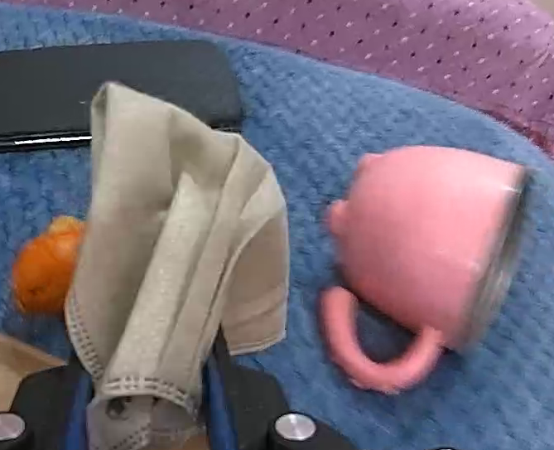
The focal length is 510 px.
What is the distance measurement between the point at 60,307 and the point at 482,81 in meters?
0.894

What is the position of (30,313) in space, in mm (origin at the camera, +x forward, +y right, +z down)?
(177, -93, 35)

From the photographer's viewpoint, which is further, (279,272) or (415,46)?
(415,46)

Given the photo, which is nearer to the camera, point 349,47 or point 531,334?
point 531,334

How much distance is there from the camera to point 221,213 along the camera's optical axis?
0.109 m

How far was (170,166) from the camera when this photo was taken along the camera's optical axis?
0.360ft

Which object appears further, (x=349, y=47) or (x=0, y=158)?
(x=349, y=47)

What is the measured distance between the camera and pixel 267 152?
11.11 inches

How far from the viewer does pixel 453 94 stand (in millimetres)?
902

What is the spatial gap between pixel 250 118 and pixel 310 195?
65 millimetres

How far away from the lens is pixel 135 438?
0.316 feet

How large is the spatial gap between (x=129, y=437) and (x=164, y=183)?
0.180ft

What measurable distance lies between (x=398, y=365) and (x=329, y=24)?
76.7cm

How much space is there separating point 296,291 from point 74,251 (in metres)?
0.094

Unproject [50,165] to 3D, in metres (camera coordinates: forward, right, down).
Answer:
(0.240, -0.114, -0.030)

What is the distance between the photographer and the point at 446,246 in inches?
6.89

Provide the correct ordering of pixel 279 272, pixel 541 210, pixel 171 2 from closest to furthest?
pixel 279 272 → pixel 541 210 → pixel 171 2

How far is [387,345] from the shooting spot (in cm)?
20.6

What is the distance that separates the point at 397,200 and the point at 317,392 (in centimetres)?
7.7

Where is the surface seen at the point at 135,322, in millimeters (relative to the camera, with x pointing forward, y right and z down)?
(96, -27, 19)

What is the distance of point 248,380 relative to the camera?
95 millimetres

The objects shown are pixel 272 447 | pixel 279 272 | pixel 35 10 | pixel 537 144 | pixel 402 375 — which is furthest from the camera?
pixel 537 144

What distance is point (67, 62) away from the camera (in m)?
0.275
